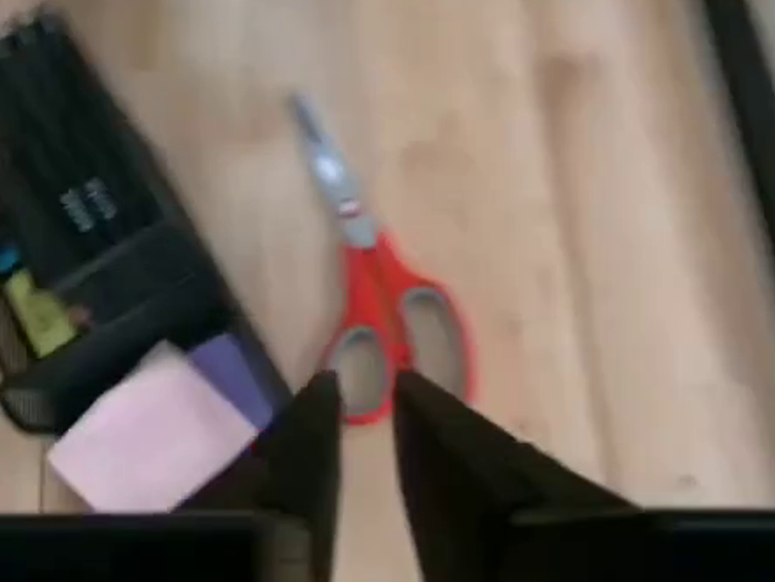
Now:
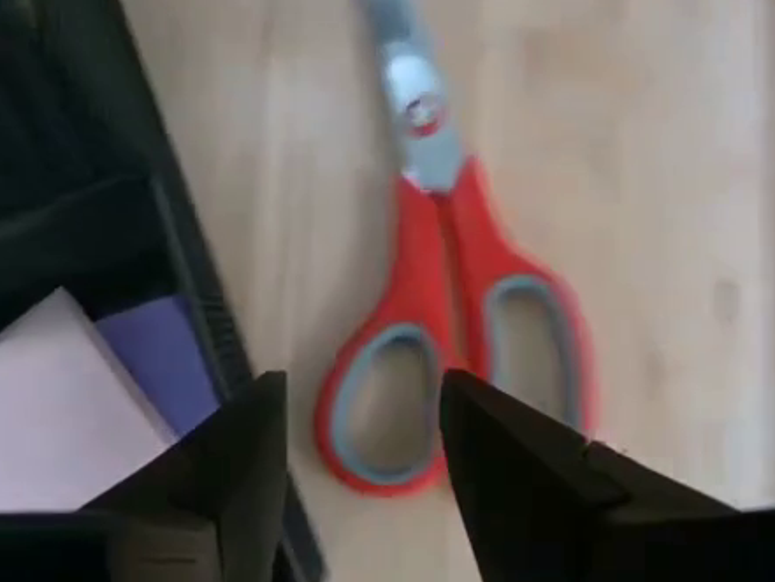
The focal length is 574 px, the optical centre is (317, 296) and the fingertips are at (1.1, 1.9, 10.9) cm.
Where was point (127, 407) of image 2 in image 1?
[210, 398]
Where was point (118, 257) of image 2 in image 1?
[191, 312]
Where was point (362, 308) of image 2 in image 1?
[333, 319]
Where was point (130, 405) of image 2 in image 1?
[211, 397]
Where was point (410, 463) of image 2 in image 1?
[369, 404]
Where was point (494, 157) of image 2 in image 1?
[396, 221]
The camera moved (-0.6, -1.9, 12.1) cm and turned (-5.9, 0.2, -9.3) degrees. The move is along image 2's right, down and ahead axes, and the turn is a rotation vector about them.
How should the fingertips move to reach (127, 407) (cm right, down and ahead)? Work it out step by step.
Match in image 1: (210, 398)
Lens distortion: small
Without the rotation = (210, 398) rotated by (5.9, -0.2, 9.3) degrees = (199, 320)
Disparity in y = 320 - 407 = -87 px
Pixels from centre = 320 - 296 = 24 px
Depth = (focal length * move down - pixels from centre * move ahead) / disparity = (574 * (-1.9) - 24 * 12.1) / (-87) = (-1090.6 - 290.4) / (-87) = -1381 / (-87) = 15.9 cm
Right of the camera = (x - centre x) * depth / focal length = (127 - 317) * 15.9 / 574 = -5.3 cm
Down from the camera = (y - centre y) * depth / focal length = (407 - 296) * 15.9 / 574 = 3.1 cm
From the fingertips = (right, down, depth) - fingertips = (-5.3, 3.1, 15.9) - (1.1, 1.9, 10.9) = (-6.4, 1.2, 5.0) cm
Would closing now pinch that exact spot? no
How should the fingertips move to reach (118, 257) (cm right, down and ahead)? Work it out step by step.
Match in image 1: (191, 312)
Lens distortion: small
Without the rotation = (191, 312) rotated by (5.9, -0.2, 9.3) degrees = (192, 232)
Disparity in x = 192 - 118 = 74 px
Pixels from centre = 192 - 317 = -125 px
Depth = (focal length * move right - pixels from centre * move ahead) / disparity = (574 * (-0.6) - (-125) * 12.1) / 74 = (-344.4 - (-1512.5)) / 74 = 1168.1 / 74 = 15.8 cm
Right of the camera = (x - centre x) * depth / focal length = (118 - 317) * 15.8 / 574 = -5.5 cm
Down from the camera = (y - centre y) * depth / focal length = (257 - 296) * 15.8 / 574 = -1.1 cm
From the fingertips = (right, down, depth) - fingertips = (-5.5, -1.1, 15.8) - (1.1, 1.9, 10.9) = (-6.6, -3.0, 4.9) cm
Would closing now pinch that exact spot? no
